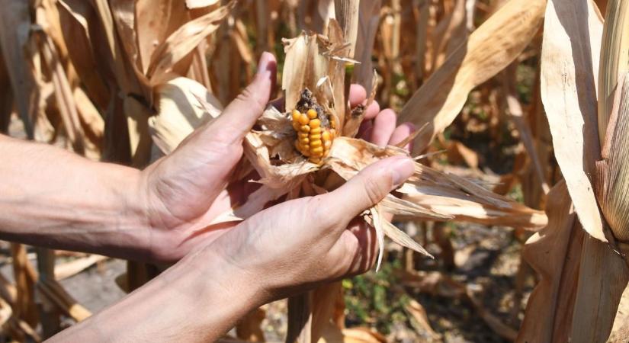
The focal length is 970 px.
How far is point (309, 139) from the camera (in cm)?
63.3
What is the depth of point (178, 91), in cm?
72.8
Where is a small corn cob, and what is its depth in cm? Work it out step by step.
Location: (312, 129)
Edges: (304, 90), (319, 162)
Size in pixels = √((319 − 304)² + (162 − 90)²) = 74 px
Real size ≈ 4.8 cm
Distance from the camera = focal length × real size ÷ size in pixels = 970 × 4.8 ÷ 74 = 62.9 cm
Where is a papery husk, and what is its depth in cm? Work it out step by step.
Location: (434, 190)
Edges: (330, 154), (540, 227)
Size in pixels = √((540 − 330)² + (227 − 154)²) = 222 px
Real size ≈ 15.5 cm
Distance from the camera = focal length × real size ÷ size in pixels = 970 × 15.5 ÷ 222 = 67.7 cm
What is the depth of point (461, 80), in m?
0.709
